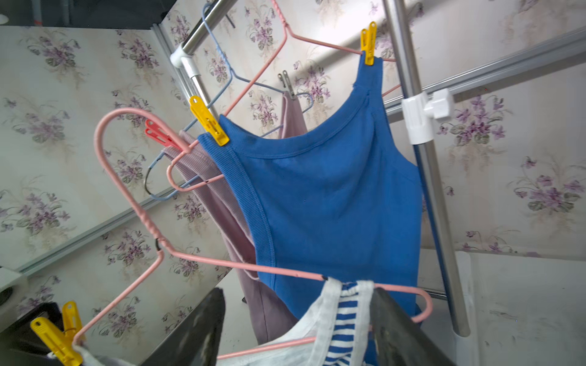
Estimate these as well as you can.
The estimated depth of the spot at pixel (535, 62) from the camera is 35.7 centimetres.
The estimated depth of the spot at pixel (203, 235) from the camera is 88.2 centimetres.
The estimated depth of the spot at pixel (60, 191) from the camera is 58.5 centimetres.
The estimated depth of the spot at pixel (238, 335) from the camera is 57.0 centimetres.
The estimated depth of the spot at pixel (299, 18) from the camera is 56.2 centimetres.
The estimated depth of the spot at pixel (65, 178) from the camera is 59.5 centimetres.
